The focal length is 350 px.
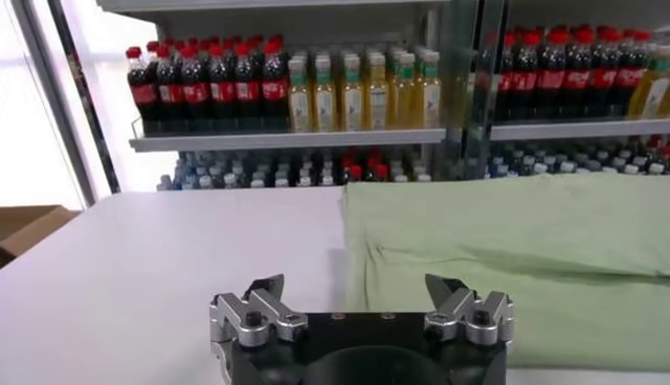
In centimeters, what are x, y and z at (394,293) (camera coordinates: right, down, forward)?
(4.8, 7.7, 28.0)

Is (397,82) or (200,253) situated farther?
(397,82)

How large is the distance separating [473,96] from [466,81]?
0.139 feet

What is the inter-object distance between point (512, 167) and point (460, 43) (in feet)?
1.536

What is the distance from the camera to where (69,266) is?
0.324 m

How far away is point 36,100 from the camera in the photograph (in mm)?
1547

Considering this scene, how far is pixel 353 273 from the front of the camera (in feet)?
0.999

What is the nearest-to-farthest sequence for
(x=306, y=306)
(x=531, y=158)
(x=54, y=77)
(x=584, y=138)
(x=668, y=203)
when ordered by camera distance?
(x=306, y=306) → (x=668, y=203) → (x=531, y=158) → (x=584, y=138) → (x=54, y=77)

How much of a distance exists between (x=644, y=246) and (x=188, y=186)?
3.330ft

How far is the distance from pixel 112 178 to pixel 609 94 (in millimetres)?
1388

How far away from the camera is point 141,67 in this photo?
90.6cm

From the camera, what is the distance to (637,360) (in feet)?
0.721

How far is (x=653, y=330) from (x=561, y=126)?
2.836 feet

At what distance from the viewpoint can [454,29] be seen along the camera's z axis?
0.885 m

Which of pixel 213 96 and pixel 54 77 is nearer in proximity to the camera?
pixel 213 96

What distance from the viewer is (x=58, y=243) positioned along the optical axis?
0.360 meters

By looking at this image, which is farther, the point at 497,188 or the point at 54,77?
the point at 54,77

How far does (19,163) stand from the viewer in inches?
65.87

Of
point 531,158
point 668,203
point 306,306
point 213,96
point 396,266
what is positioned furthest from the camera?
point 531,158

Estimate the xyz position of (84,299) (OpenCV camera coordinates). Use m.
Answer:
(-0.207, 0.084, 0.283)

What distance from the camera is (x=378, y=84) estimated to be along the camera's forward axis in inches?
36.44

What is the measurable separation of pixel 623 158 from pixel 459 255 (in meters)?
1.168

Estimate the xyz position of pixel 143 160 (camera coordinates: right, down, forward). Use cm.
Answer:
(-88.7, -17.4, 159.5)
